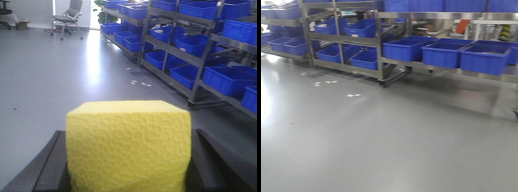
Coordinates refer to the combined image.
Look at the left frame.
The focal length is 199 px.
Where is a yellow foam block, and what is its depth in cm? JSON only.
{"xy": [128, 146], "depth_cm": 8.0}
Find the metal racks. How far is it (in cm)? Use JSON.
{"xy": [192, 60], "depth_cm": 228.5}
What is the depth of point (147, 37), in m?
3.120
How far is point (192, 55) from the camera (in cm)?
228.5
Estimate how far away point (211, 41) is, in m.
2.028
